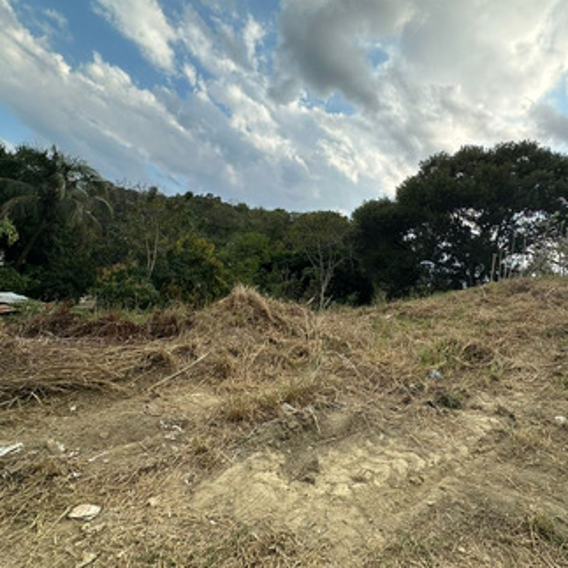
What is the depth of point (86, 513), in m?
1.611
